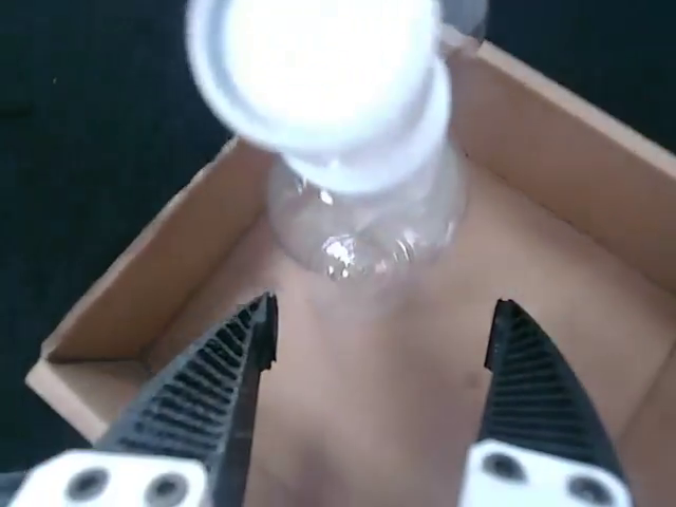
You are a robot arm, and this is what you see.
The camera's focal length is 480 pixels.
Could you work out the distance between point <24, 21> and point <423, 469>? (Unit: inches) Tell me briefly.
roughly 10.4 in
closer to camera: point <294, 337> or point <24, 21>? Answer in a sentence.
Point <294, 337> is the nearer one.
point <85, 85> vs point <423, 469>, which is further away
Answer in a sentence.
I'd go with point <85, 85>.
